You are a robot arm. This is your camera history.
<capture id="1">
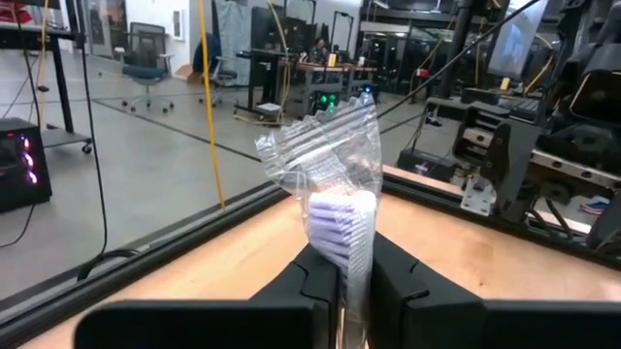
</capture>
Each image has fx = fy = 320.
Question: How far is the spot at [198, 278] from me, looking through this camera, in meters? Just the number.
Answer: 0.36

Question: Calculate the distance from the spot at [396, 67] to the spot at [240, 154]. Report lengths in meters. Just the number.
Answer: 3.72

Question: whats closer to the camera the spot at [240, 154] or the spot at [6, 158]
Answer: spot at [6, 158]

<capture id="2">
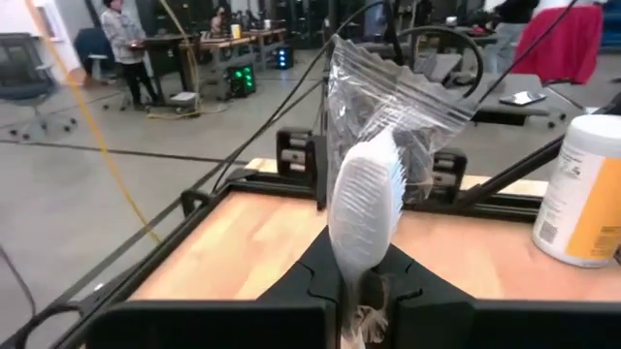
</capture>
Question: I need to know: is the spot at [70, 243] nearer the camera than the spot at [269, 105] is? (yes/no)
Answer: Yes.

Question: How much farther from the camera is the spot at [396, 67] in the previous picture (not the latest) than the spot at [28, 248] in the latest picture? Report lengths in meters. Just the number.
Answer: 3.71

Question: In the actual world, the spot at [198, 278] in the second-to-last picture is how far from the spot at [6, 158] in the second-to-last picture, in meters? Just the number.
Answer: 2.18

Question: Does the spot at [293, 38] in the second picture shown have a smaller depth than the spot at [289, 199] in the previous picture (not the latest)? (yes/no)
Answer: No.

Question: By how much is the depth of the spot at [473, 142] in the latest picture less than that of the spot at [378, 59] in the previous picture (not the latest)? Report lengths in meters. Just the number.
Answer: 2.66

